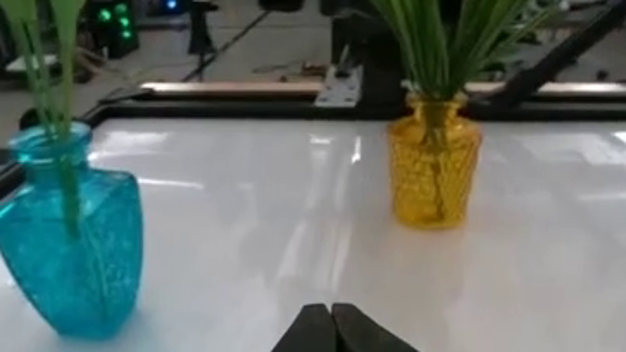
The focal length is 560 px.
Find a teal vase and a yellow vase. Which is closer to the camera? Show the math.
Teal vase: at (68, 221), depth ≈ 30.7 cm
Yellow vase: at (435, 138), depth ≈ 43.0 cm
Compare the depths: 30.7 < 43.0
Closer: teal vase
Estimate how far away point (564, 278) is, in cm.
38.6
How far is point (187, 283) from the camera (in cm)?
40.9
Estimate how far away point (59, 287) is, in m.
0.33
